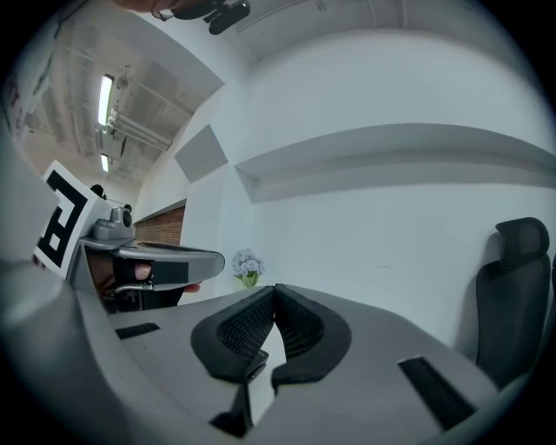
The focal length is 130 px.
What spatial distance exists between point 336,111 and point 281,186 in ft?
1.308

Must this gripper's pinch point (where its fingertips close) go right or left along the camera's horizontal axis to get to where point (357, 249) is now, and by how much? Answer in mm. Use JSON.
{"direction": "right", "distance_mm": 296}

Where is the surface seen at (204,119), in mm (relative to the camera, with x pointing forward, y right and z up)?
(531, -377, 519)

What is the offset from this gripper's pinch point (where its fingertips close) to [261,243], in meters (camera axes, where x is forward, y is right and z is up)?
(0.518, -0.071, -0.064)

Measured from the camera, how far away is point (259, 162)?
1.889 feet

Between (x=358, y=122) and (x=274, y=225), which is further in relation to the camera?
(x=274, y=225)

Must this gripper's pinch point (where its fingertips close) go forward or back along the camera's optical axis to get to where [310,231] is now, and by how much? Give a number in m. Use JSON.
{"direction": "forward", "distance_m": 0.415}

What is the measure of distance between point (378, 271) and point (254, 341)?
1.582 ft

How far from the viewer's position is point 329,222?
0.492m

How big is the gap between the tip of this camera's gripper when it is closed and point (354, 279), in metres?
0.442

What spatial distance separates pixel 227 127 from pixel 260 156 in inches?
10.73

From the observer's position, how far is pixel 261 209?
26.05 inches

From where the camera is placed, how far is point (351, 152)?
1.517 feet

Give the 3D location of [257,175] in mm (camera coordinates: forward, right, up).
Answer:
(684, -106, 241)

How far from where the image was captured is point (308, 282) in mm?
481

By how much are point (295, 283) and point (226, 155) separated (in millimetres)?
658

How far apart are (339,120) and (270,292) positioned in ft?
1.776

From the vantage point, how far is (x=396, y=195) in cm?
38.2

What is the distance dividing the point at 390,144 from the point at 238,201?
701 millimetres

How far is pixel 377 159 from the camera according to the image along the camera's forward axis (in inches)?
17.04

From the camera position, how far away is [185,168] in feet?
2.302

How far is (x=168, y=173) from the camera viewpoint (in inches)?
54.75

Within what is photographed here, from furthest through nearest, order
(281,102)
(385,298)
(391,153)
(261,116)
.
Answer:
(261,116), (281,102), (391,153), (385,298)

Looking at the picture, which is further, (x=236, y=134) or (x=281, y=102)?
(x=236, y=134)

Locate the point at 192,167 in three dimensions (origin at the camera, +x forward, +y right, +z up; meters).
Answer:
(0.680, -0.511, 0.315)

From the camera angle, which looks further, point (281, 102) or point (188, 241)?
point (188, 241)

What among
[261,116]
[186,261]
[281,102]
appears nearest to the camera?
[186,261]
